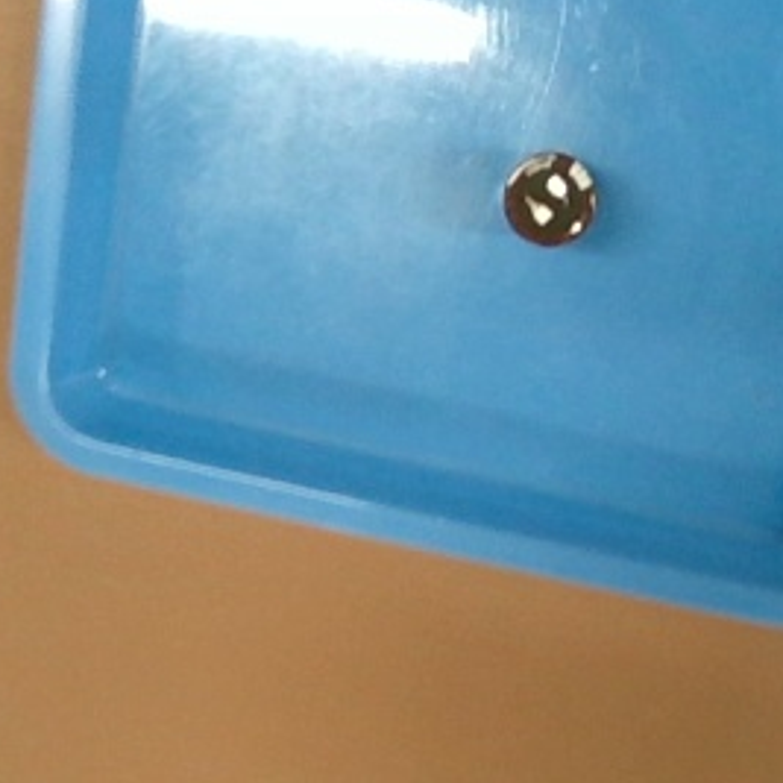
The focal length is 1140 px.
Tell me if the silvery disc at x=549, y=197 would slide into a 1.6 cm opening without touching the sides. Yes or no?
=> no
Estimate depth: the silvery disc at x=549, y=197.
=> Maybe 37.2 cm.
